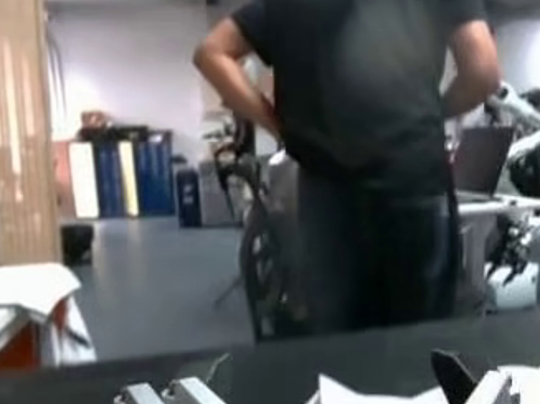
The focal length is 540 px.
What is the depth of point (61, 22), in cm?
595.8
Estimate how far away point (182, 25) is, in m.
6.024
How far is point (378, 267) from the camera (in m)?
1.209
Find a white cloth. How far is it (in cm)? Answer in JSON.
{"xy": [32, 287], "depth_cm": 98.6}
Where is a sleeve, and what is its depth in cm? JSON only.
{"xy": [251, 18], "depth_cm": 122.2}
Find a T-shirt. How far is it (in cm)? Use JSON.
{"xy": [350, 22], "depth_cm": 109.0}
